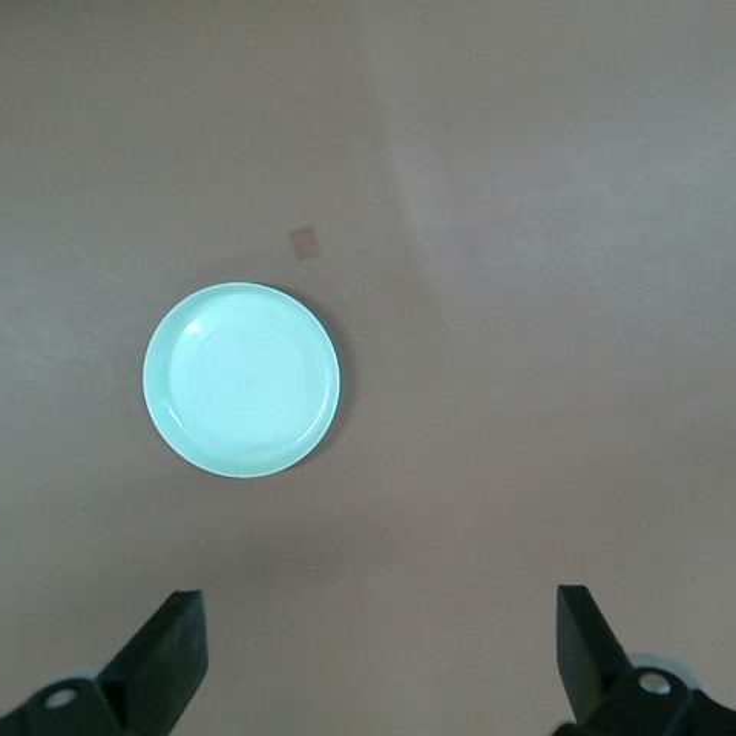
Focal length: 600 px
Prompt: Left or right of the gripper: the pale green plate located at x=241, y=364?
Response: Left.

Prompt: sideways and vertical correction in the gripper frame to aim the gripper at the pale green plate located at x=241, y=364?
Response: 6.5 inches left; 1.4 inches up.

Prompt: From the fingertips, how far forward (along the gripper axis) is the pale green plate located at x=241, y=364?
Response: 16.2 inches.

